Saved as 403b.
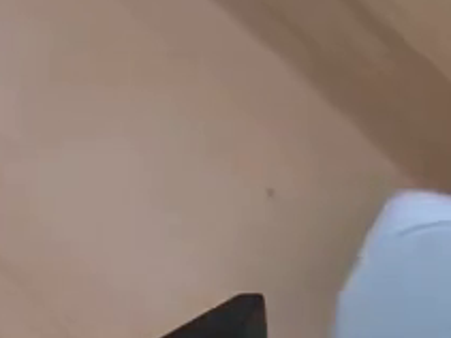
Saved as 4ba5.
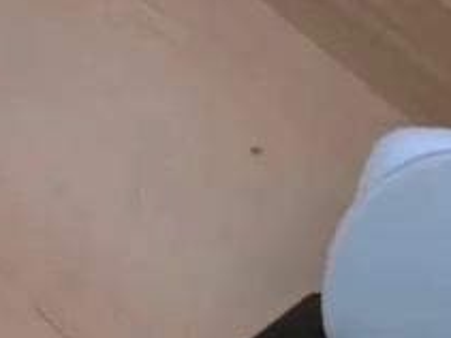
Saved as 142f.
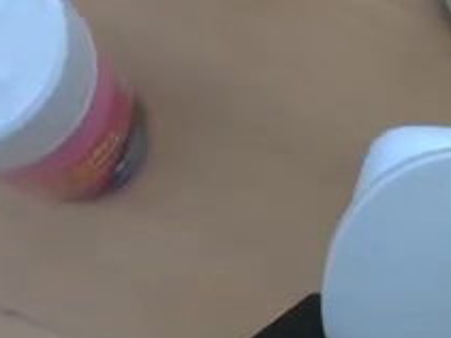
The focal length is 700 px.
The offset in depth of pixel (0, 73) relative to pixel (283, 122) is -0.074 m.
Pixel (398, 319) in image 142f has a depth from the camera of 0.084 m.
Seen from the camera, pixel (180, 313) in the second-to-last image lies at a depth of 0.180 m.
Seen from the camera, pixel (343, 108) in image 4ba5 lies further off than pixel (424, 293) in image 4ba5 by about 0.088 m.
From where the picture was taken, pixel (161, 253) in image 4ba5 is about 0.182 m away.
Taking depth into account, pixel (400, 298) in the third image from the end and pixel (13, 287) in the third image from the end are 0.134 m apart.
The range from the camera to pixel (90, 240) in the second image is 0.187 m.
